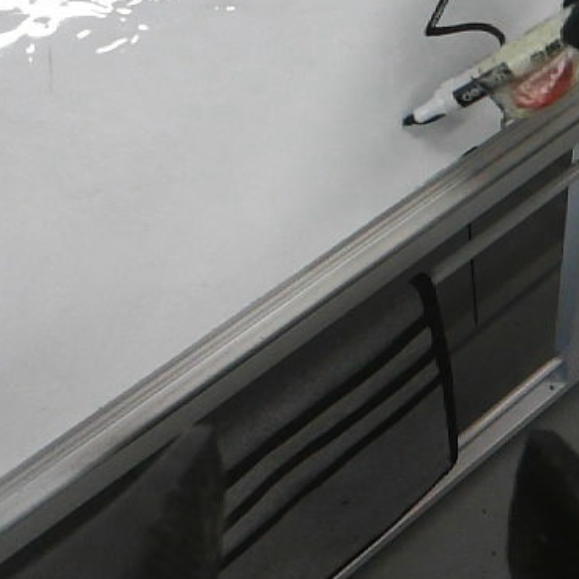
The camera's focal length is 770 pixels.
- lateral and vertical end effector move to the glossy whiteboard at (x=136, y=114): left by 8.7 cm, then up by 2.0 cm
